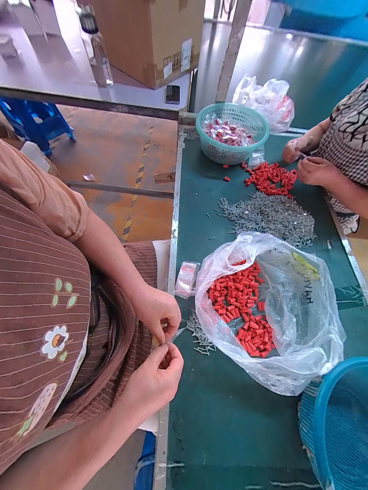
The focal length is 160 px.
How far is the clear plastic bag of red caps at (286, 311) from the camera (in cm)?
39.5
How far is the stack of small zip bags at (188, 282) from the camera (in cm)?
45.1
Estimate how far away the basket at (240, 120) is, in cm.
65.9
